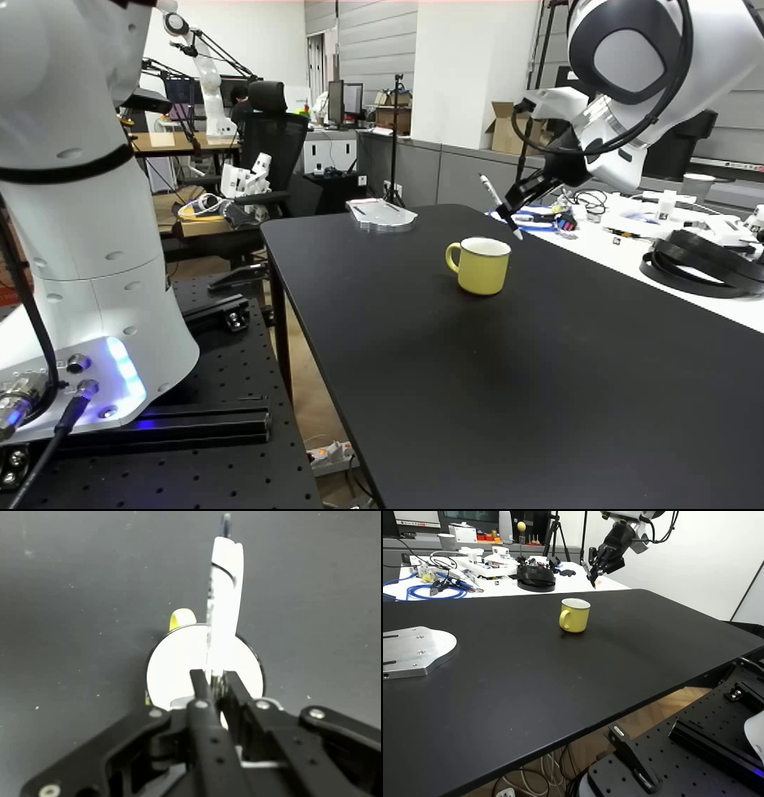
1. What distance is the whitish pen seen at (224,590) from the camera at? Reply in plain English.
It's 0.155 m away.
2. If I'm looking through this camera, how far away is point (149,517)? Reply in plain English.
I'd estimate 0.429 m.
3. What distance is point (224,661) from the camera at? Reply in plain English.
Roughly 0.167 m.
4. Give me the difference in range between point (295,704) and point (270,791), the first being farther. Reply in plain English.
About 0.268 m.
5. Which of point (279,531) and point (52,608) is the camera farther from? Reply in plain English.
Farther: point (279,531)
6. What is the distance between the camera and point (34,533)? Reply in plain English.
Its depth is about 0.389 m.
